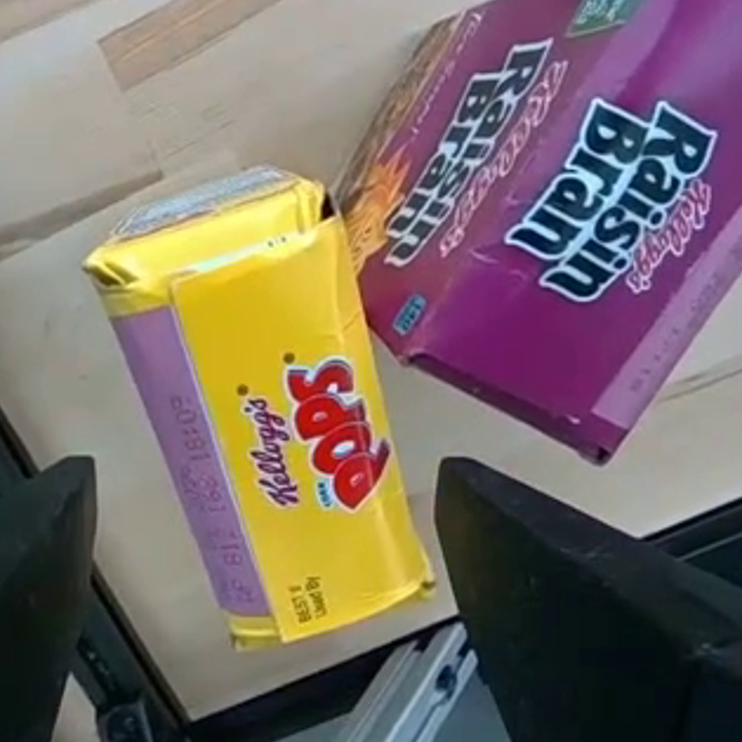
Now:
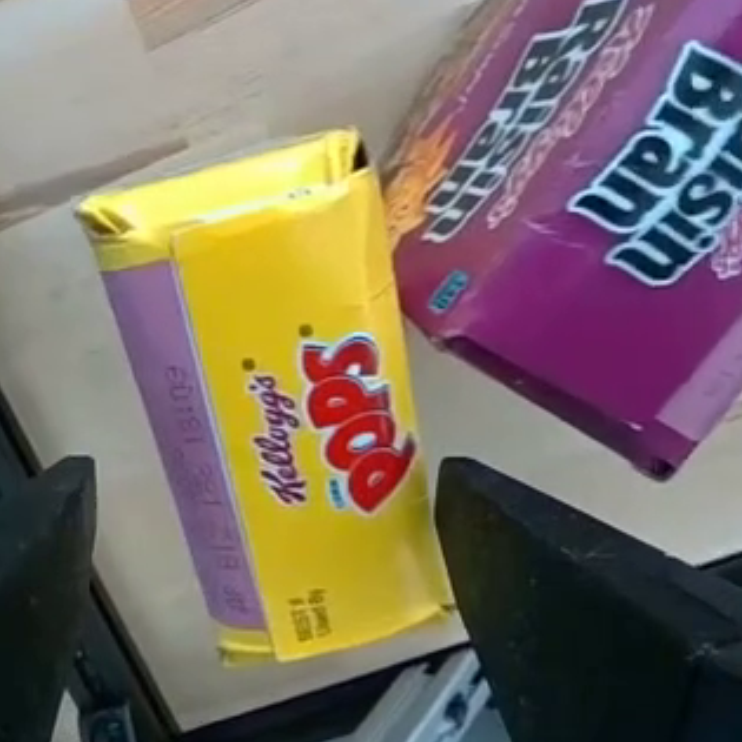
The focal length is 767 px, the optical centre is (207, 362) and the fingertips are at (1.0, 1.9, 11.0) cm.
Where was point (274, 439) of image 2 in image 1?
[268, 452]
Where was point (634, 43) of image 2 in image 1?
[552, 96]
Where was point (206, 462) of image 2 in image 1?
[210, 475]
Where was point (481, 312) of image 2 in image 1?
[439, 332]
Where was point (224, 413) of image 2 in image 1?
[224, 432]
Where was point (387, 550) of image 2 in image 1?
[371, 539]
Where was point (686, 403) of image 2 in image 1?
[616, 398]
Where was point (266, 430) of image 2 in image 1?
[261, 445]
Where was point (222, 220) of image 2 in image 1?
[213, 269]
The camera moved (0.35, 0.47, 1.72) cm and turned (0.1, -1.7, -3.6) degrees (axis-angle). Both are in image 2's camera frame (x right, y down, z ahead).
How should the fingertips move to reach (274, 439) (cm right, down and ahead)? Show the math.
Match in image 1: (268, 452)
Lens distortion: small
Without the rotation = (268, 452) rotated by (-0.1, 1.7, 3.6) degrees = (285, 458)
Disparity in y = 458 - 439 = 19 px
Pixels from centre = 458 - 362 = 96 px
Depth = (focal length × move down - pixels from centre × move ahead) / disparity = (767 × 0.47 - 96 × 1.72) / 19 = (360.49 - 165.12) / 19 = 195.37 / 19 = 10.3 cm
Right of the camera = (x - centre x) × depth / focal length = (274 - 207) × 10.3 / 767 = 0.9 cm
Down from the camera = (y - centre y) × depth / focal length = (439 - 362) × 10.3 / 767 = 1.0 cm
From the fingertips = (right, down, depth) - fingertips = (0.9, 1.0, 10.3) - (1.0, 1.9, 11.0) = (-0.1, -0.9, -0.7) cm
Between the fingers? maybe
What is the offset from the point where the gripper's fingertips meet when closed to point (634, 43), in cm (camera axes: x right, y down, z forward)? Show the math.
Match in image 1: (552, 96)
Lens distortion: small
Without the rotation = (552, 96) rotated by (-0.1, 1.7, 3.6) degrees = (596, 117)
Disparity in y = 117 - 43 = 74 px
Pixels from centre = 117 - 362 = -245 px
Depth = (focal length × move down - pixels from centre × move ahead) / disparity = (767 × 0.47 - (-245) × 1.72) / 74 = (360.49 - (-421.4)) / 74 = 781.89 / 74 = 10.6 cm
Right of the camera = (x - centre x) × depth / focal length = (634 - 207) × 10.6 / 767 = 5.9 cm
Down from the camera = (y - centre y) × depth / focal length = (43 - 362) × 10.6 / 767 = -4.4 cm
From the fingertips = (right, down, depth) - fingertips = (5.9, -4.4, 10.6) - (1.0, 1.9, 11.0) = (4.9, -6.3, -0.4) cm
Between the fingers? no
